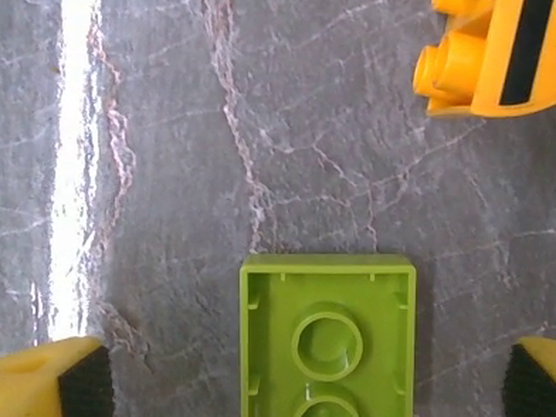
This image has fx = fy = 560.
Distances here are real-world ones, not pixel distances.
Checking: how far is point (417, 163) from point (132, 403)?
7.7 cm
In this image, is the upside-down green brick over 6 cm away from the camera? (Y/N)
Y
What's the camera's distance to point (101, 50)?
11.0 cm
